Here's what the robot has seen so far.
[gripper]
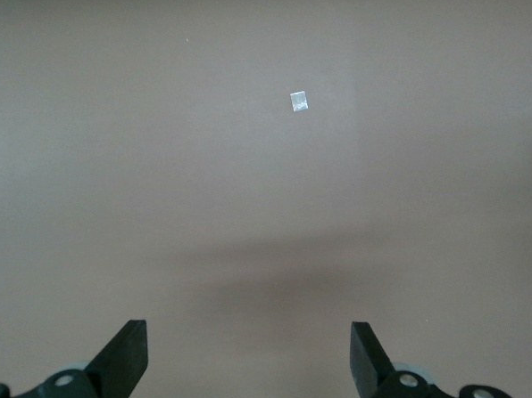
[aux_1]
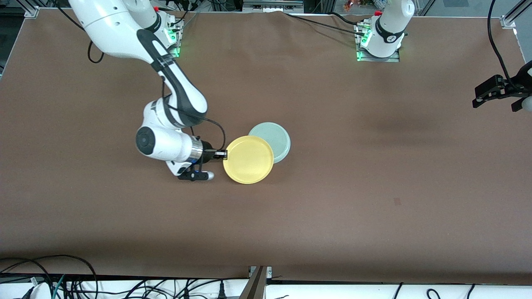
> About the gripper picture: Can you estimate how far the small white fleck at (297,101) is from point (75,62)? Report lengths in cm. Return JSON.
{"answer_cm": 38.0}
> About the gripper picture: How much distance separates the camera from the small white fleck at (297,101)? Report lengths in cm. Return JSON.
{"answer_cm": 57.1}
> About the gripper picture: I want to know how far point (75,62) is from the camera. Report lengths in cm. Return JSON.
{"answer_cm": 58.2}
